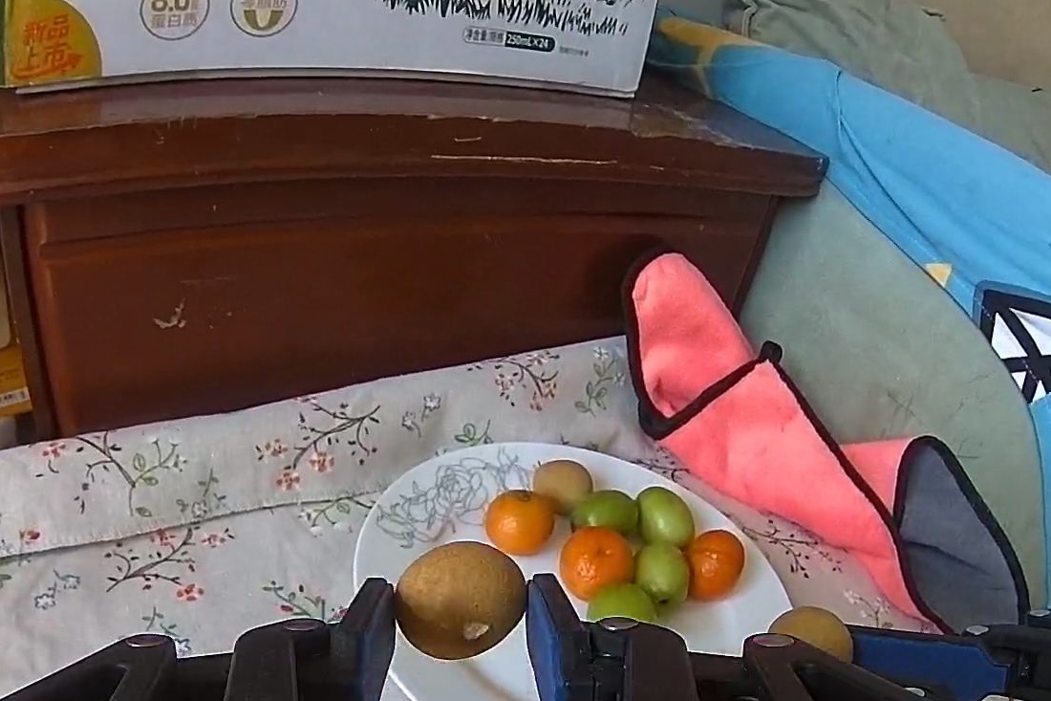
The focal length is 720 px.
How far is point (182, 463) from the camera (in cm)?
30.1
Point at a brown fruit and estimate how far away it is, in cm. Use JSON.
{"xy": [462, 596], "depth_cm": 14.1}
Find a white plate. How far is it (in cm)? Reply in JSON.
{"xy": [483, 699], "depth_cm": 25.2}
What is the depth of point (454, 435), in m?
0.369
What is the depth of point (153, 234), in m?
0.273
